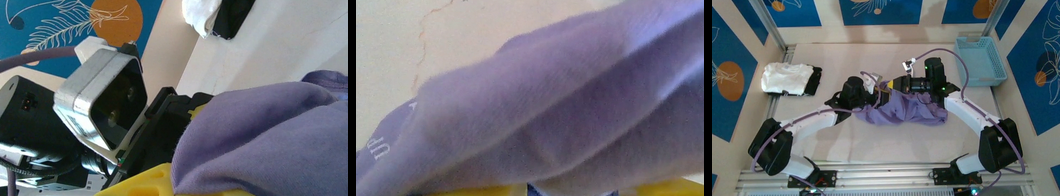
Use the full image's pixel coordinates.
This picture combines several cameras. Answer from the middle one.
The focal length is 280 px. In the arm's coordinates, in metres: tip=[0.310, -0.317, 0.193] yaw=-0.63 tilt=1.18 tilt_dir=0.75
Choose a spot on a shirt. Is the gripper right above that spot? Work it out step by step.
Shirt: pixel (575, 109)
Going straight down, the gripper lands at: (573, 177)
Gap right in the picture ≈ -0.017 m
Gap up in the picture ≈ 0.000 m
Picture right, in the arm's axes = (cos(yaw), sin(yaw)) = (cos(-0.63), sin(-0.63)) = (0.808, -0.589)
Picture up, in the arm's axes = (-sin(yaw), cos(yaw)) = (0.589, 0.808)
Move = gap right × picture right + gap up × picture up = -0.017 × (0.808, -0.589) + 0.000 × (0.589, 0.808) = (-0.014, 0.010) m
Goal = tip + move = (0.310, -0.317) + (-0.014, 0.010) = (0.296, -0.307) m
Distance to move = √((-0.014)² + 0.010²) = 0.017 m
Lined up (within 0.02 m)? 0.017 < 0.02, so yes
